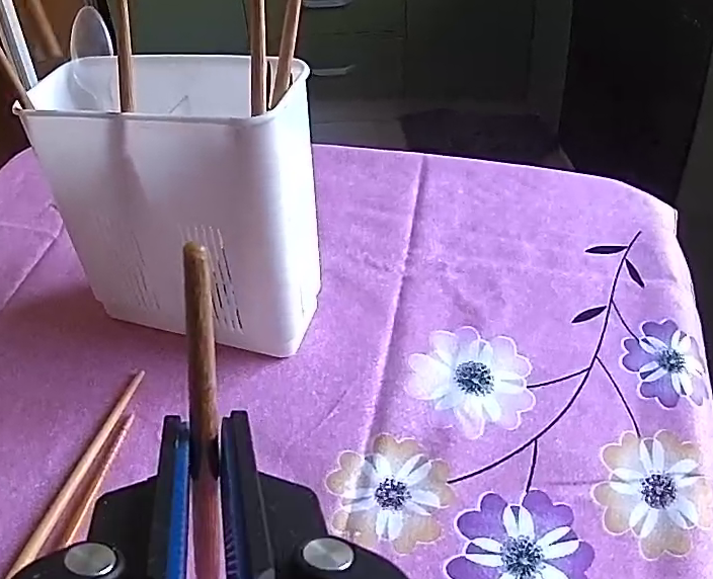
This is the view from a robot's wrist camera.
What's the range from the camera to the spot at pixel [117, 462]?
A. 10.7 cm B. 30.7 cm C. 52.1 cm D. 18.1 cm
B
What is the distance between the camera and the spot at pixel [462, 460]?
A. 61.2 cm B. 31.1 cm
B
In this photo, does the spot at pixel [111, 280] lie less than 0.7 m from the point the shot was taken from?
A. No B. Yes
B
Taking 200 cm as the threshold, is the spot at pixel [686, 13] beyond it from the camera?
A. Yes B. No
B
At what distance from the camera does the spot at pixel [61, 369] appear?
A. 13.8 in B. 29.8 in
A
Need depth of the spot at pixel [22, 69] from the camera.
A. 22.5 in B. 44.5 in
B
